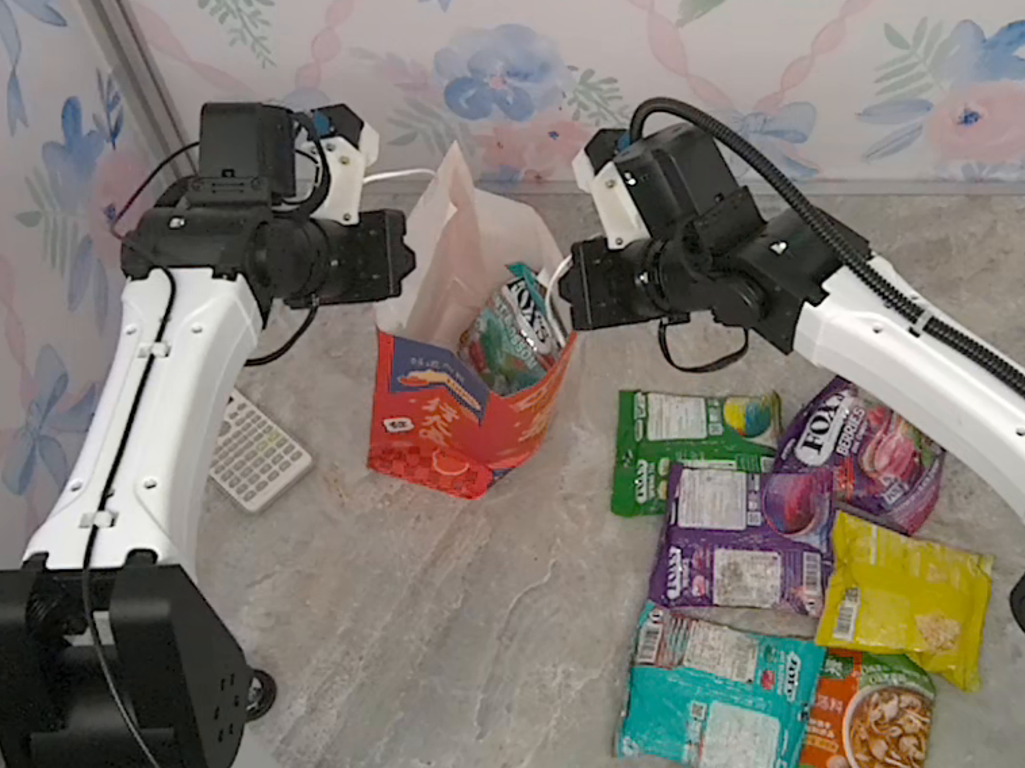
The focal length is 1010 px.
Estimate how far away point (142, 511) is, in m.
0.46
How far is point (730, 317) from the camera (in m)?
0.62
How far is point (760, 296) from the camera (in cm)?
60.3
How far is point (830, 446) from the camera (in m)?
0.96
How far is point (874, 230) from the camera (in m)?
1.20
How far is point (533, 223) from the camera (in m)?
0.85
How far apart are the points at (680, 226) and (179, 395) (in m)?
0.32
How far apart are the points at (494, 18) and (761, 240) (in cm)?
60.0
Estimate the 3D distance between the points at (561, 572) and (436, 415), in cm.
18.7
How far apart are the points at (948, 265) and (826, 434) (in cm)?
31.0
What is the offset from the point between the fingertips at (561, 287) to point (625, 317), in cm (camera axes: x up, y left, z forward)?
-2.3, -5.2, -8.9
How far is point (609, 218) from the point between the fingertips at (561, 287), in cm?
10.8
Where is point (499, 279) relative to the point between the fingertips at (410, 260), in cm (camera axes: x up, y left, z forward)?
-1.4, -6.3, 9.9
